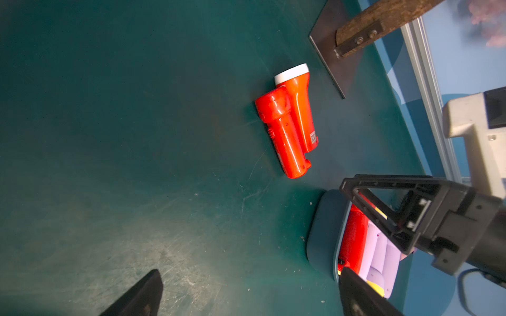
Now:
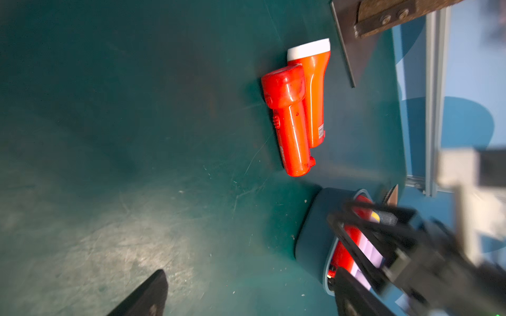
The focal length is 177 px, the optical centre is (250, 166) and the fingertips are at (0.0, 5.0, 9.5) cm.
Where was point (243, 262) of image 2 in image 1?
[255, 260]
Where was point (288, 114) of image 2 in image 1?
[279, 125]
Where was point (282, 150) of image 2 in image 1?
[280, 156]
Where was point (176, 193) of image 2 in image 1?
[193, 196]
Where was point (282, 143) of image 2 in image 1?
[279, 150]
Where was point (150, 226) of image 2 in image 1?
[174, 222]
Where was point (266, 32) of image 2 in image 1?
[256, 66]
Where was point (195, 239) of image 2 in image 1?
[209, 236]
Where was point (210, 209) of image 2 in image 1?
[221, 209]
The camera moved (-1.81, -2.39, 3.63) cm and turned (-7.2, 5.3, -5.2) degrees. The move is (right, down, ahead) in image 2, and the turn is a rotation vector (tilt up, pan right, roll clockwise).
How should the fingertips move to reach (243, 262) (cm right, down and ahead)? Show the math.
Same point in image 1: (255, 260)
Lens distortion: small
Corrected for the turn = (255, 260) rotated by (7.2, -5.3, 5.2) degrees = (232, 233)
Parallax in y = 233 − 262 = -29 px
Pixels from centre = 233 − 166 = 67 px
Depth = (focal length × move down − pixels from centre × move ahead) / parallax = (177 × (-2.39) − 67 × 3.63) / (-29) = (-423.03 − 243.21) / (-29) = -666.24 / (-29) = 23.0 cm
Right of the camera ≈ -0.8 cm
Down from the camera ≈ 11.7 cm
Offset = (right, down, depth) − fingertips = (-0.8, 11.7, 23.0) − (0.0, 5.0, 9.5) = (-0.8, 6.7, 13.5) cm
If I closed now, would that point be between the fingertips? no
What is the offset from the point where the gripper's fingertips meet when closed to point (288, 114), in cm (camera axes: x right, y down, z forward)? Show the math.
Same point in image 1: (279, 125)
Lens distortion: small
Corrected for the turn = (279, 125) rotated by (7.2, -5.3, 5.2) degrees = (268, 104)
Parallax in x = 268 − 288 = -20 px
Pixels from centre = 268 − 250 = 18 px
Depth = (focal length × move right − pixels from centre × move ahead) / parallax = (177 × (-1.81) − 18 × 3.63) / (-20) = (-320.37 − 65.34) / (-20) = -385.71 / (-20) = 19.3 cm
Right of the camera ≈ 4.2 cm
Down from the camera ≈ -5.3 cm
Offset = (right, down, depth) − fingertips = (4.2, -5.3, 19.3) − (0.0, 5.0, 9.5) = (4.2, -10.3, 9.8) cm
If I closed now, would that point be between the fingertips? no
